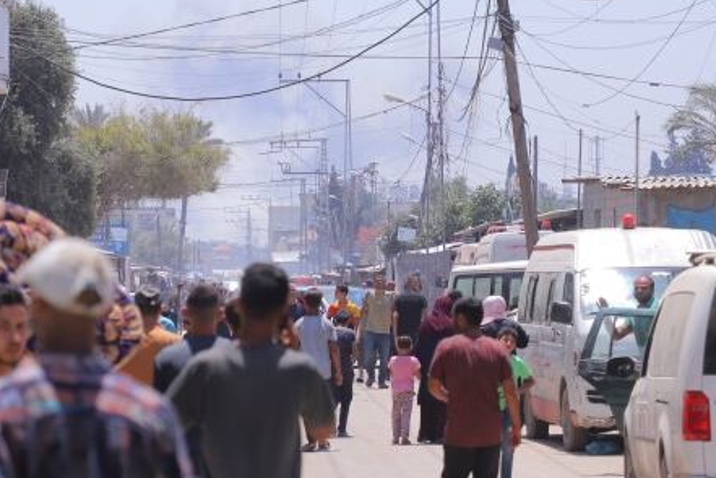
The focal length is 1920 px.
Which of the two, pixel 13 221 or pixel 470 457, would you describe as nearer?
pixel 13 221

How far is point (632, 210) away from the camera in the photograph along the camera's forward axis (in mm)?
56395

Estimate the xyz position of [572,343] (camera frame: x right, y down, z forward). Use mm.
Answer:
(2308, 1130, 20908)

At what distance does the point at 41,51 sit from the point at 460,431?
144ft

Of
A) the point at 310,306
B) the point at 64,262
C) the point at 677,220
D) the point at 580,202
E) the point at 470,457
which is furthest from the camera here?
the point at 580,202

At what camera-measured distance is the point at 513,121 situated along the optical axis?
33818 mm

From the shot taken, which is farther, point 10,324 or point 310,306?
point 310,306

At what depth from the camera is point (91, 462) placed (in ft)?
14.1

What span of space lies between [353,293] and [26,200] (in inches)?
485

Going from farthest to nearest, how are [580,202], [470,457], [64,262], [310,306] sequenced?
[580,202] > [310,306] > [470,457] > [64,262]

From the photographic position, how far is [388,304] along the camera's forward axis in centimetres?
3052

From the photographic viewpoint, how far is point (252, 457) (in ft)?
23.2

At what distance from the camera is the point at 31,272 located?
4.47m

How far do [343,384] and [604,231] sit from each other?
3745mm

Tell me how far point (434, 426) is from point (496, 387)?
10.3m

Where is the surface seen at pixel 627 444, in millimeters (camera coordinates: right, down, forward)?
(2016, 1540, 14542)

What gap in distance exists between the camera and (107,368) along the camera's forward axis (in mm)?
4511

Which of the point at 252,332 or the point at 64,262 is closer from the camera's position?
the point at 64,262

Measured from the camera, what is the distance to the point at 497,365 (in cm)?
1290

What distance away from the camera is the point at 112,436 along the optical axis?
4332 millimetres

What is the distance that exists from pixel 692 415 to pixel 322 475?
697 centimetres

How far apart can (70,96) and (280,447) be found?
1970 inches

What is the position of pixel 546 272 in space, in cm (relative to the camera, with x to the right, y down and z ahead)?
(228, 40, 2348)
